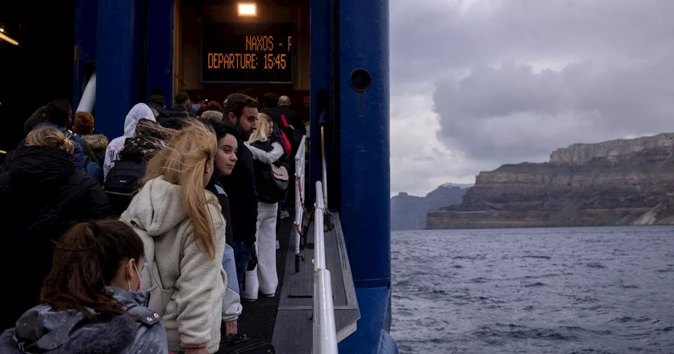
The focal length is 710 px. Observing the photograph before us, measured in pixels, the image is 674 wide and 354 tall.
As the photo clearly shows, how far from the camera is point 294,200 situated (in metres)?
10.2

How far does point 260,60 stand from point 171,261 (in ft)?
32.1

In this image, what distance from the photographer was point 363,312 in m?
6.70

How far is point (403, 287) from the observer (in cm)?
5959

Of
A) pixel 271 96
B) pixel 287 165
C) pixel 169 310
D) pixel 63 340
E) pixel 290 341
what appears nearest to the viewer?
pixel 63 340

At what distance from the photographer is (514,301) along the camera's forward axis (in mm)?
58156

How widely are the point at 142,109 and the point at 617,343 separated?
38773 millimetres

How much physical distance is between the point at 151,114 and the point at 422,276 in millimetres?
71738

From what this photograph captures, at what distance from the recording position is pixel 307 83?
1273cm

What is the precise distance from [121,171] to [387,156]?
13.4 feet

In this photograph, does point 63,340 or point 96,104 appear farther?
point 96,104

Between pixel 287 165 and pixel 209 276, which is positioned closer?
pixel 209 276

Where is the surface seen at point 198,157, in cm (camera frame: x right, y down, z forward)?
(-52, -7, 265)

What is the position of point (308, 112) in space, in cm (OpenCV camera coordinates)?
(-54, -120, 1329)

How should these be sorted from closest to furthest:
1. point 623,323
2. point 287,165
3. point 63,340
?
1. point 63,340
2. point 287,165
3. point 623,323

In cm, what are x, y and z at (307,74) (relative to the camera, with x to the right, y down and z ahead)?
(-54, -185, 1279)

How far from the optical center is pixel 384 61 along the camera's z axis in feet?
25.0

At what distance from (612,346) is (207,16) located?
3263cm

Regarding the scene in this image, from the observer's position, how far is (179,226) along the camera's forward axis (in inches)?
102

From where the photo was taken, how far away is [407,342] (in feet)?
120

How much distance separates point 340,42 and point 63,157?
403 cm

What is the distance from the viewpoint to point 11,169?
13.0ft
